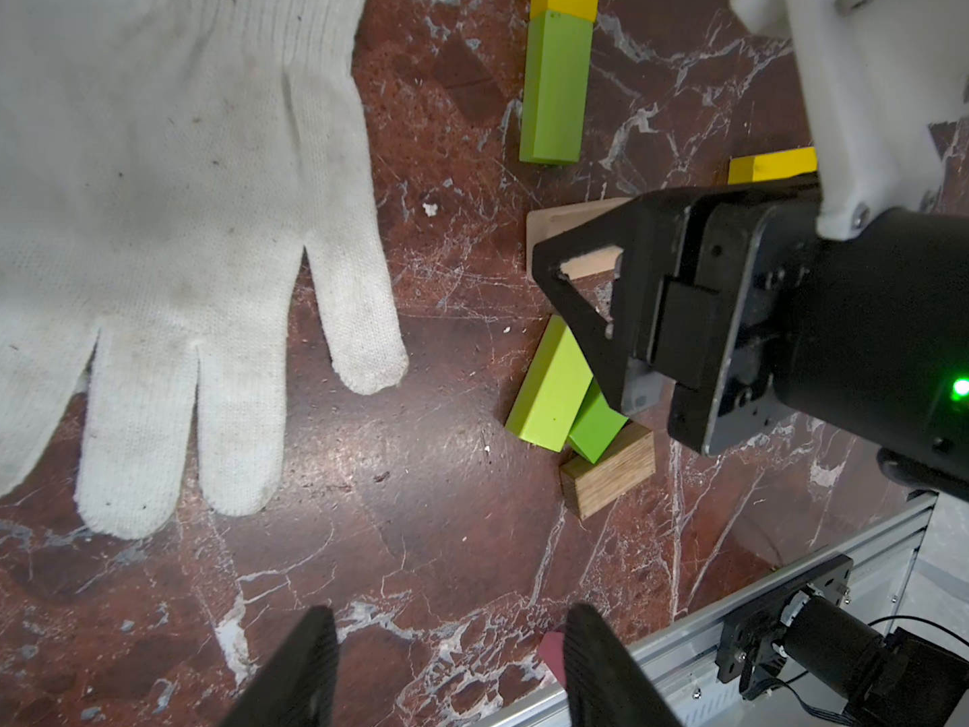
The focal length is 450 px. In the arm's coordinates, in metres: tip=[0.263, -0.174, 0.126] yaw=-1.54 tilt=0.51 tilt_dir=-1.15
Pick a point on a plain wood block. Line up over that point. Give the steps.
Plain wood block: pixel (599, 482)
Spot straight below the gripper: (326, 428)
Error right in the image: about 0.145 m
Error up in the image: about -0.054 m
Image right, in the arm's axes = (cos(yaw), sin(yaw)) = (cos(-1.54), sin(-1.54)) = (0.031, -1.000)
Image up, in the arm's axes = (-sin(yaw), cos(yaw)) = (1.000, 0.031)
Move = error right * image right + error up * image up = 0.145 * (0.031, -1.000) + (-0.054) * (1.000, 0.031) = (-0.050, -0.147) m
Target = tip + move = (0.263, -0.174) + (-0.050, -0.147) = (0.213, -0.321) m
Distance to move = sqrt((-0.050)^2 + (-0.147)^2) = 0.155 m
Already lined up (within 0.02 m)? 0.155 >= 0.02, so no
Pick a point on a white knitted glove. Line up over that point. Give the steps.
White knitted glove: pixel (136, 170)
Spot straight below the gripper: (326, 428)
Error right in the image: about -0.052 m
Error up in the image: about 0.092 m
Image right, in the arm's axes = (cos(yaw), sin(yaw)) = (cos(-1.54), sin(-1.54)) = (0.031, -1.000)
Image up, in the arm's axes = (-sin(yaw), cos(yaw)) = (1.000, 0.031)
Move = error right * image right + error up * image up = -0.052 * (0.031, -1.000) + 0.092 * (1.000, 0.031) = (0.090, 0.055) m
Target = tip + move = (0.263, -0.174) + (0.090, 0.055) = (0.353, -0.119) m
Distance to move = sqrt(0.090^2 + 0.055^2) = 0.105 m
Already lined up (within 0.02 m)? 0.105 >= 0.02, so no
